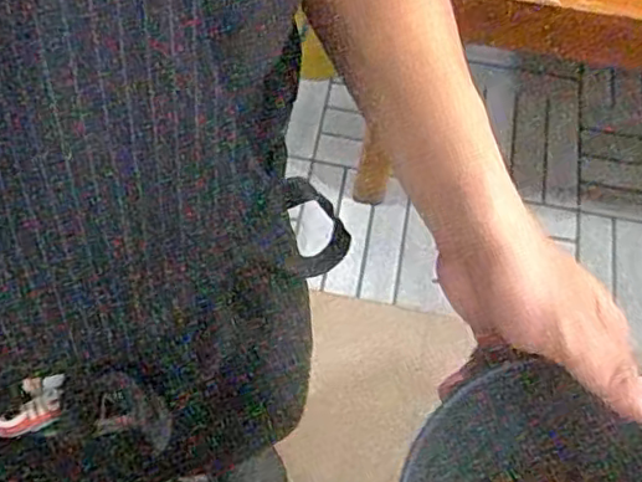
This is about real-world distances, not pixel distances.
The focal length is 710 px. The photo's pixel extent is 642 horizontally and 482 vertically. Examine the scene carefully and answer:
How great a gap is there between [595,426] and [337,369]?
1.144 metres

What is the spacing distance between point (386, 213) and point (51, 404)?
3.648ft

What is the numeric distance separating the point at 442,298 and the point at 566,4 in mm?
711

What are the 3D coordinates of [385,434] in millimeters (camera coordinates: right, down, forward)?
(128, 372, 1403)

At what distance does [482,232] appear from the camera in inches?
14.16

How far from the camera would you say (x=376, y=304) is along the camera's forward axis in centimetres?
152.1

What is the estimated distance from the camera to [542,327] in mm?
341

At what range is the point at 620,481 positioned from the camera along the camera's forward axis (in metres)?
0.350

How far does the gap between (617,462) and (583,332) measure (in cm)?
6.8

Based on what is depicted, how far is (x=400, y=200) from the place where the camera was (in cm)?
159.1

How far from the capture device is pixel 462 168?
37.0 centimetres

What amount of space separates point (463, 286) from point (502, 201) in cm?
5.0

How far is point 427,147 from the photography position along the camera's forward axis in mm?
385

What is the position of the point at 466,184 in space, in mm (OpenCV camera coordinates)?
(77, -30, 368)

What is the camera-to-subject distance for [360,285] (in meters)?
1.545

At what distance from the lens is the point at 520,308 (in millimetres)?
345

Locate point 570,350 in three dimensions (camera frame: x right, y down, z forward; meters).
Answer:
(0.120, 0.052, 0.340)

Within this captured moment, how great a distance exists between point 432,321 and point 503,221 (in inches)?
44.44
